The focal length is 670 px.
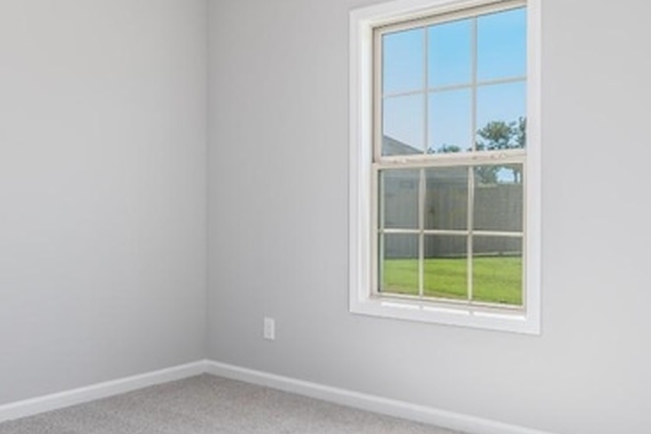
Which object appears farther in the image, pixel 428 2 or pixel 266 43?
pixel 266 43

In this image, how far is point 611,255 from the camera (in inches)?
113

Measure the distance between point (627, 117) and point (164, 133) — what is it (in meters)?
2.51

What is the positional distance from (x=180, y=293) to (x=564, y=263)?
2.27 metres

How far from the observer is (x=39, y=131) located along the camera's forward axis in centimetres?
336

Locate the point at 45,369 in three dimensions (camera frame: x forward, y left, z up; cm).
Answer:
(340, 147, -80)

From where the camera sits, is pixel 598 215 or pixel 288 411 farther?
pixel 288 411

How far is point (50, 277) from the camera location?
11.2 feet

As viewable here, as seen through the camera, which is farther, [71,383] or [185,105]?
[185,105]

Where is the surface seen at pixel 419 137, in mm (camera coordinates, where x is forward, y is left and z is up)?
(3540, -482, 415)

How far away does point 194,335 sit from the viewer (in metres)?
4.24

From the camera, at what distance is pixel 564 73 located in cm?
297

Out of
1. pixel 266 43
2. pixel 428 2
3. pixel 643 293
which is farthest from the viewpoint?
pixel 266 43

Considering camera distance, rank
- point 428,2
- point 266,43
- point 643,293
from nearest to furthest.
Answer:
1. point 643,293
2. point 428,2
3. point 266,43

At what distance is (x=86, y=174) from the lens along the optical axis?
3.58 metres

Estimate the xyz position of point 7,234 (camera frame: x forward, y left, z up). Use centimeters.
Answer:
(323, 160, -9)

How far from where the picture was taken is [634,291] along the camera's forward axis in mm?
2820

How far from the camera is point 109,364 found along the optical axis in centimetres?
371

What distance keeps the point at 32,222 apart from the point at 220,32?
172 cm

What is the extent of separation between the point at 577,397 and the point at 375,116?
1.72 m

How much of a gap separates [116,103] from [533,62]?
2.22 m

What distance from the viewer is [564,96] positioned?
2980 mm

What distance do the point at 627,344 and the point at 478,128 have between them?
1.18 metres
